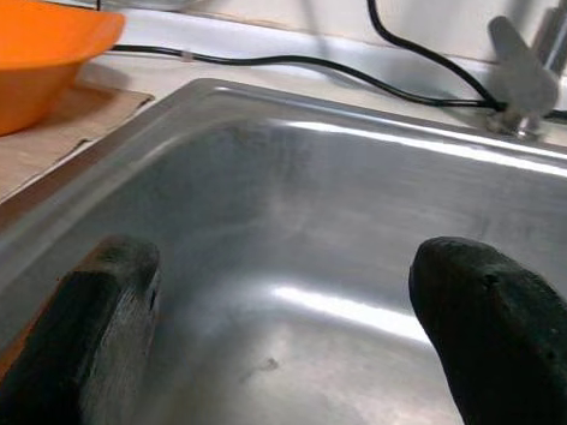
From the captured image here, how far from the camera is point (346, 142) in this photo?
373mm

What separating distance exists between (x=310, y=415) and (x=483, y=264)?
0.308 meters

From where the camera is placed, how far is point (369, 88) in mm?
440

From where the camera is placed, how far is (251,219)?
39.0cm

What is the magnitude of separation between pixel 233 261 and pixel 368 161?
0.135 metres

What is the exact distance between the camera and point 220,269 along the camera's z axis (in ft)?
1.297

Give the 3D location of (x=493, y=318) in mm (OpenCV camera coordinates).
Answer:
(32, 16, 75)

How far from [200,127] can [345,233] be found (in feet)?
0.492

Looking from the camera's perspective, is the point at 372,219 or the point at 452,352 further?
the point at 372,219

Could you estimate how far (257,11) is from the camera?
1.495ft

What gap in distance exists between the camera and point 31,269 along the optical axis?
0.207 metres

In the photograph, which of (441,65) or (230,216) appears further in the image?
(441,65)

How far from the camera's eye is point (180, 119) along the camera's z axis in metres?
0.346

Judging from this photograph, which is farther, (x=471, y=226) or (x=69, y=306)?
(x=471, y=226)

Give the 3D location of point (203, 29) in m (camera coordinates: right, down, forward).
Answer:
(-0.078, -0.178, 0.465)

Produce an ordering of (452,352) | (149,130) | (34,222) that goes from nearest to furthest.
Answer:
(452,352) → (34,222) → (149,130)

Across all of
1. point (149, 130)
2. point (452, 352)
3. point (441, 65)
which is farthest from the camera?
point (441, 65)

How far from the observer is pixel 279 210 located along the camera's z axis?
0.394 metres

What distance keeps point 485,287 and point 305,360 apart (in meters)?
0.335

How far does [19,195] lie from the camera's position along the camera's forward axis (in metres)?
0.234

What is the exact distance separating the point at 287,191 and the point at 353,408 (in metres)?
0.175

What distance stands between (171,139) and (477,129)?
23.2 centimetres

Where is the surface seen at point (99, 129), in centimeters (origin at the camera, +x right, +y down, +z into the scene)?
(-12.3, -5.6, 31.2)
